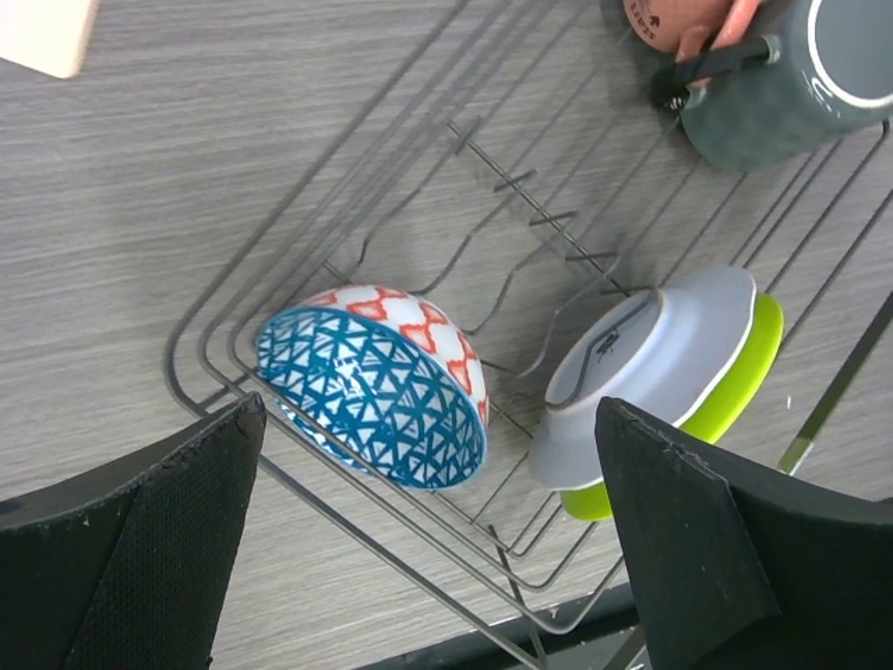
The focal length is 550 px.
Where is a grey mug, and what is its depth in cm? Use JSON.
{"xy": [807, 80], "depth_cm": 26.4}
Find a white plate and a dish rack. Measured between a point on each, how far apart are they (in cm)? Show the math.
White plate: pixel (674, 349), depth ≈ 23.8 cm
Dish rack: pixel (509, 184), depth ≈ 33.9 cm
Offset in the image plane ≈ 11.7 cm
Depth offset = 33.9 - 23.8 = 10.1 cm
Straight-line distance = √(offset in the image plane² + depth offset²) = √(11.7² + 10.1²) = 15.5 cm
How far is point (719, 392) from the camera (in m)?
0.217
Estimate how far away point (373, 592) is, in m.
0.338
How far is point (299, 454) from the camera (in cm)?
32.4
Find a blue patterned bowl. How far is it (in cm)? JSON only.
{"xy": [360, 380], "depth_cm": 30.2}
